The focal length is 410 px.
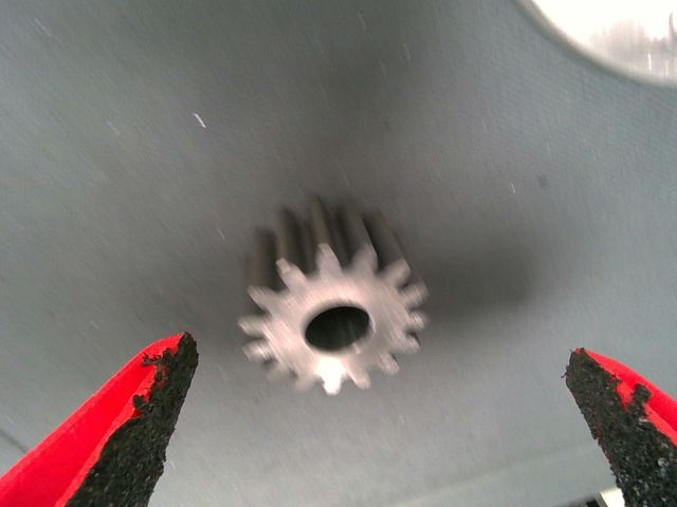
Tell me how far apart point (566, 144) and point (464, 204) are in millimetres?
29

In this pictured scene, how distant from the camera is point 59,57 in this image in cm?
7.5

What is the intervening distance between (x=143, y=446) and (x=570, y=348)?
0.462 feet

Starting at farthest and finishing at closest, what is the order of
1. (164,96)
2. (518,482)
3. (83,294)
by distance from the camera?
(518,482), (83,294), (164,96)

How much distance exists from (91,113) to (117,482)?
6.8 centimetres

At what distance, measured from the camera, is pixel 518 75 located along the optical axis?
9.1 cm

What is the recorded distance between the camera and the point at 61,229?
92mm

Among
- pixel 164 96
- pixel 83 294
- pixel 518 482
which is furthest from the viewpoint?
pixel 518 482

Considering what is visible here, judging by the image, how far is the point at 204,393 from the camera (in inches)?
5.09

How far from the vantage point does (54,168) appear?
8.5cm

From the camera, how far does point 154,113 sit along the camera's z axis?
0.271ft

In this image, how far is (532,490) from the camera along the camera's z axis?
0.207 meters

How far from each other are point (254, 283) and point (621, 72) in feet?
0.312

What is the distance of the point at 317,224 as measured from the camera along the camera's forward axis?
95 mm

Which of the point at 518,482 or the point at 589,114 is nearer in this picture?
the point at 589,114

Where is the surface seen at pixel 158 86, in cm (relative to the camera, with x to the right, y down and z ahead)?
(-3.7, -3.4, 8.0)

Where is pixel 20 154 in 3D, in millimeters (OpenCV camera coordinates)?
(-66, -21, 82)

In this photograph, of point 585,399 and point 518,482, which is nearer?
point 585,399

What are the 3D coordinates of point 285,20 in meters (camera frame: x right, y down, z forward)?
(-0.012, -0.045, 0.078)

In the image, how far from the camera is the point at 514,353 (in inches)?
5.71

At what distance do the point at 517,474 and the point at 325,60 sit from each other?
7.98 inches

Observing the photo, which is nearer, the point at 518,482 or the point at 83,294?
the point at 83,294

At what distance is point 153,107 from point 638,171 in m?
0.122
